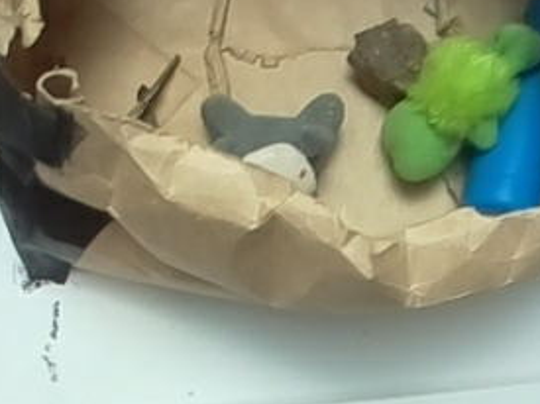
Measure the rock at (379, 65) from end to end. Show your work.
Physical size ≈ 3.4 cm
Edges: (363, 89), (409, 23)
Size in pixels = √((409 - 363)² + (89 - 23)²) = 80 px
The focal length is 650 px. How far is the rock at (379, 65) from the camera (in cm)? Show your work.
Distance = focal length · physical size / size in pixels = 650 · 3.4 / 80 = 27.6 cm
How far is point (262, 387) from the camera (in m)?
0.289
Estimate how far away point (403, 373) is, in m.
0.290
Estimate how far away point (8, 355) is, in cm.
29.0
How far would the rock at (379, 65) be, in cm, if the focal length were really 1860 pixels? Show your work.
Distance = focal length · physical size / size in pixels = 1860 · 3.4 / 80 = 79.0 cm
